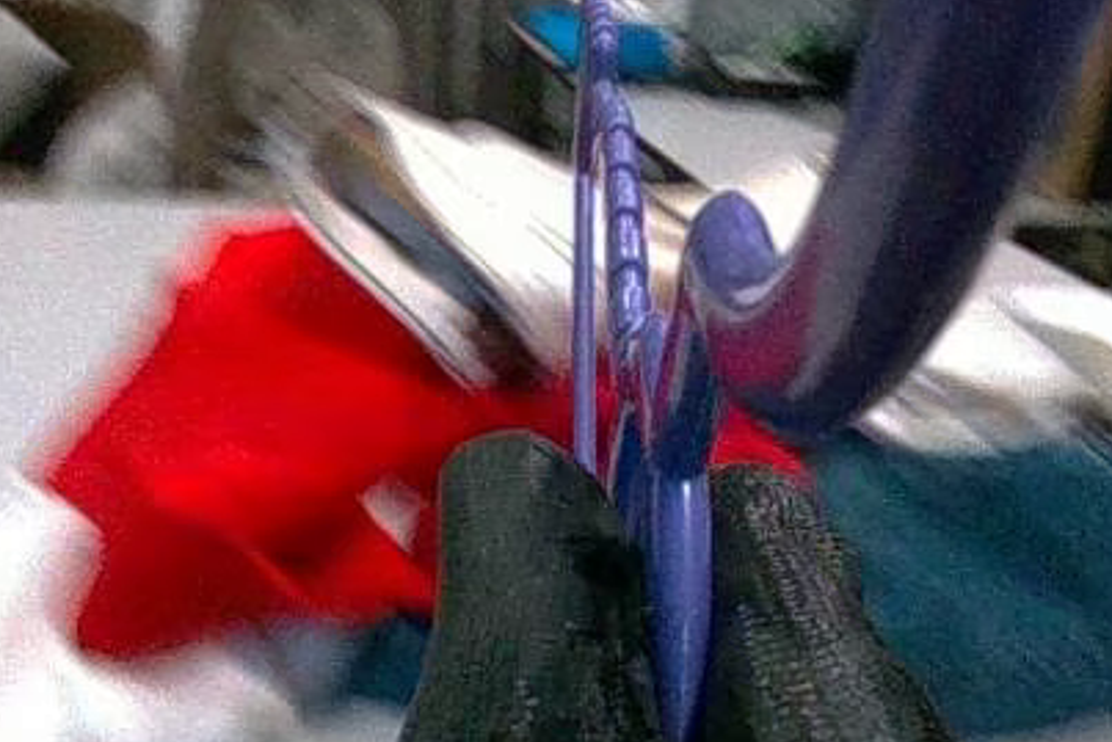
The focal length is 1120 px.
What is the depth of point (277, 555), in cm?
29.9
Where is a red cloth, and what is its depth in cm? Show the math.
Location: (285, 398)
Opposite edges: (169, 647), (401, 328)
Span in the image = √((401 − 169)² + (647 − 328)²) = 394 px
Real span ≈ 11.6 cm
Distance from the camera = focal length × real span ÷ span in the image = 1120 × 11.6 ÷ 394 = 33.0 cm
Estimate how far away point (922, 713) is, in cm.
6.5
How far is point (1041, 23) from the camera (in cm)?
4.3
